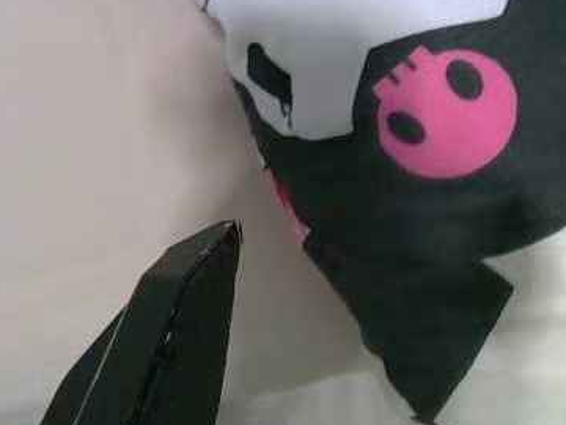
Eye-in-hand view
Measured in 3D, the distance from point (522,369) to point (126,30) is 17.9 centimetres.
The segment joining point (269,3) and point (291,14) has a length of 0.7 centimetres.
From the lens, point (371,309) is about 18.2 centimetres away.
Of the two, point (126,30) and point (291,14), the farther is point (126,30).
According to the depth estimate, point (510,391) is 16.7 centimetres from the camera.
